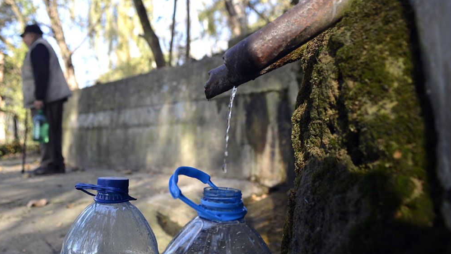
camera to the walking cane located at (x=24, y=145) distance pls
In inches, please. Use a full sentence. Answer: The walking cane located at (x=24, y=145) lies at roughly 190.7 in from the camera.
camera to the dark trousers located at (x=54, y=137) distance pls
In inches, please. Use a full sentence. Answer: The dark trousers located at (x=54, y=137) lies at roughly 169.3 in from the camera.
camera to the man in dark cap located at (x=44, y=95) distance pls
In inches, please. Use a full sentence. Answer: The man in dark cap located at (x=44, y=95) lies at roughly 166.9 in from the camera.
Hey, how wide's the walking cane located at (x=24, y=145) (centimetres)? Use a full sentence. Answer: The estimated width of the walking cane located at (x=24, y=145) is 3.3 cm.
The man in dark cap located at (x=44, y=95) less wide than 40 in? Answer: yep
